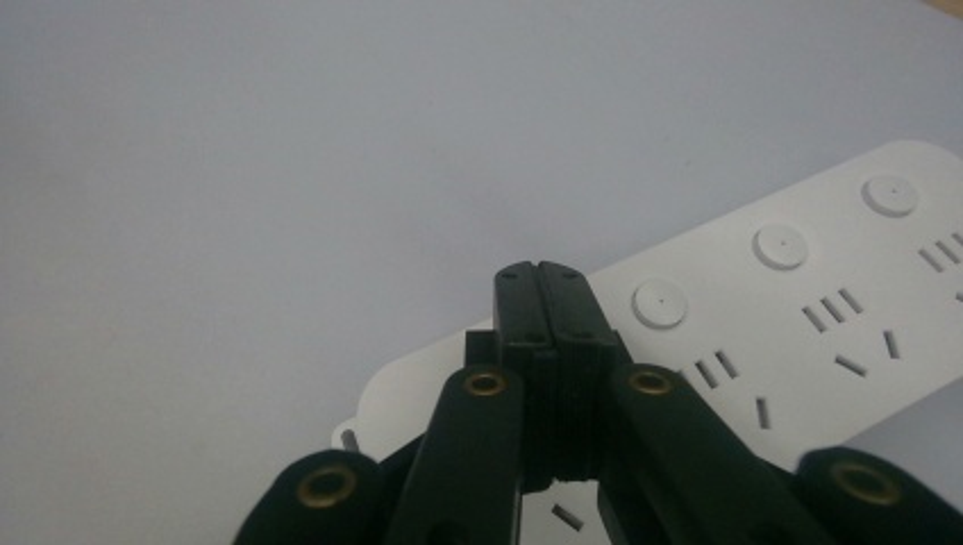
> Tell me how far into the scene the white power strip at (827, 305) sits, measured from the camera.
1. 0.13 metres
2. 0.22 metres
1.
